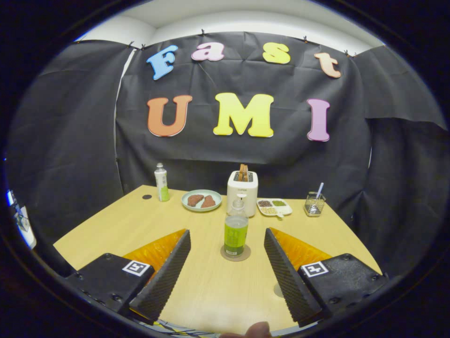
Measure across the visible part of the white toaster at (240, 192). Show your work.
Actual size: about 11.4 cm
Endpoints: (227, 192), (256, 194)
Apparent size = sqrt((256 - 227)^2 + (194 - 192)^2) = 29 px
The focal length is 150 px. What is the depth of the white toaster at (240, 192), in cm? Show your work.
Depth = focal length * actual size / apparent size = 150 * 11.4 / 29 = 59.0 cm
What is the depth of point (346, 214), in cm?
80.1
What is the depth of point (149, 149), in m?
0.865
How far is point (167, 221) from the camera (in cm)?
51.5
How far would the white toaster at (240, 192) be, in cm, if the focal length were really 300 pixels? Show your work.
Depth = focal length * actual size / apparent size = 300 * 11.4 / 29 = 117.9 cm
